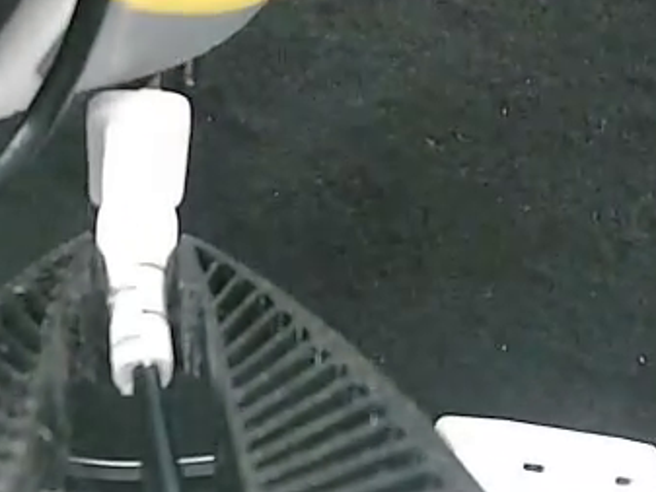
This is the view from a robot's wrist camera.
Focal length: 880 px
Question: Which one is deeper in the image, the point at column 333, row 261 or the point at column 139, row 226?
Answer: The point at column 333, row 261

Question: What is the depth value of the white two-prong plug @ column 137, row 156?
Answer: 0.13 m

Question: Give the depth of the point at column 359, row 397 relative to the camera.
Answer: 0.10 m

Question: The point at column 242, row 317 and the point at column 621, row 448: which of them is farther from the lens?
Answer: The point at column 621, row 448

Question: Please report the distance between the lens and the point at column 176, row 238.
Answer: 0.13 m

